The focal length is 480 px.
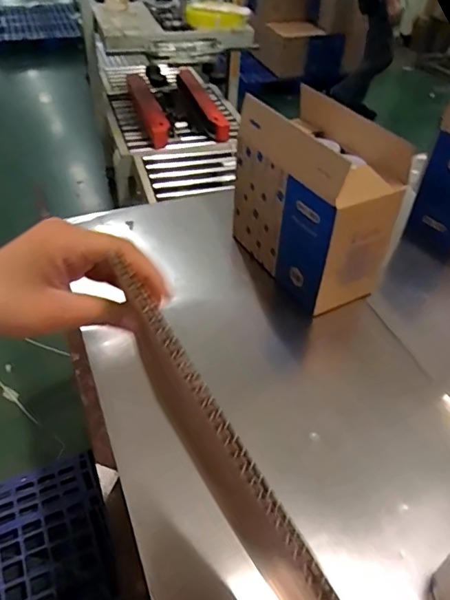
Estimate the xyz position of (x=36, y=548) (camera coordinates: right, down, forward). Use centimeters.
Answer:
(-56.1, 74.0, 141.8)

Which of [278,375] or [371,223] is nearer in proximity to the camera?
[371,223]

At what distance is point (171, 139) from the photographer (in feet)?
8.656

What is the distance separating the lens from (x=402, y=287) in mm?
1641

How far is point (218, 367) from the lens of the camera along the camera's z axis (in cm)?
131.1

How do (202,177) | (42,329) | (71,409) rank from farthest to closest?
(202,177)
(71,409)
(42,329)

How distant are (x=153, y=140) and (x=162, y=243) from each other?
45.94 inches

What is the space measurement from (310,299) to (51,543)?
1056 millimetres

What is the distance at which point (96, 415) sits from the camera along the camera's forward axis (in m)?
0.819

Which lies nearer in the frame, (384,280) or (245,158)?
(245,158)

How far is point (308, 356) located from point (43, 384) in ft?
4.313

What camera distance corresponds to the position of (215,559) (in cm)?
97.4

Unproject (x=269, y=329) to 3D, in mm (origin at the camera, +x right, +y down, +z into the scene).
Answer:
(127, 84, 1358)

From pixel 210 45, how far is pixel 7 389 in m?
1.848

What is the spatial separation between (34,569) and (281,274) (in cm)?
110.5

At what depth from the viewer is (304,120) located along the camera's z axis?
1.328m

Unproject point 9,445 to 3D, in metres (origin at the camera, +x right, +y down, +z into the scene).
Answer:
(-0.886, 0.598, 1.953)

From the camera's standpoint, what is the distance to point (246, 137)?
127.2 centimetres

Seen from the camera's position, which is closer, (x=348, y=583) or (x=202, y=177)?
(x=348, y=583)

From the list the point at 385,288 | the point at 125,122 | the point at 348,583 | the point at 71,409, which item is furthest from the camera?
the point at 125,122

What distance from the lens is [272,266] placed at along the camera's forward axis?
1.335 m

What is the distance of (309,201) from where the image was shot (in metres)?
1.093

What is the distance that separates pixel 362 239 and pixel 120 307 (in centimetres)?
92.6
